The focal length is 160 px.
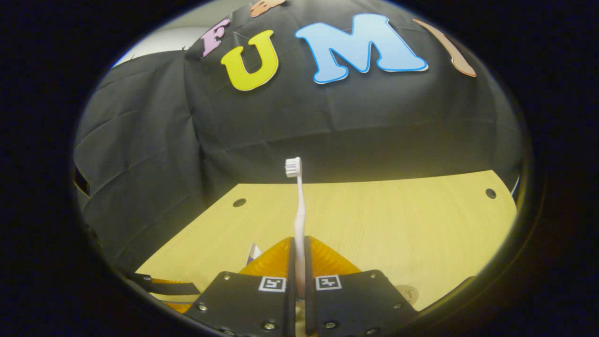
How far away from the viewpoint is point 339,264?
0.08 meters

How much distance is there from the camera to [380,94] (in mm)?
336

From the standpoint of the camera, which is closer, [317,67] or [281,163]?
[317,67]

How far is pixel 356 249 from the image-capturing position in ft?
0.76

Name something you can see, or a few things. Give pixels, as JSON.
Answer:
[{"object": "toothbrush", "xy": [300, 206]}, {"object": "coaster", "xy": [406, 292]}]

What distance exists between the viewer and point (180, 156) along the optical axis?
0.70 meters

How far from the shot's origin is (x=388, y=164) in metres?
0.42

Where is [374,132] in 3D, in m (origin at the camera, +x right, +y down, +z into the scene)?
(0.219, -0.120, 0.399)

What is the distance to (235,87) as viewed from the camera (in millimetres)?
552

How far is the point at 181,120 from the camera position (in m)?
0.68

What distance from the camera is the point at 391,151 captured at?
392 millimetres

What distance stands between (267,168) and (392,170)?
0.51 metres

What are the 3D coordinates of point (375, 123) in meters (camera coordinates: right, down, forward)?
(0.219, -0.148, 0.385)

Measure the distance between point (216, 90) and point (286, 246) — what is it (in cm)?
81.9

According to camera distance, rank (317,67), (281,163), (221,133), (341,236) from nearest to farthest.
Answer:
(341,236), (317,67), (281,163), (221,133)

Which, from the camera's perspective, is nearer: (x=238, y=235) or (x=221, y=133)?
(x=238, y=235)

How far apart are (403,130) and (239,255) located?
0.56m

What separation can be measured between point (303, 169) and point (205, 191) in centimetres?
70.1
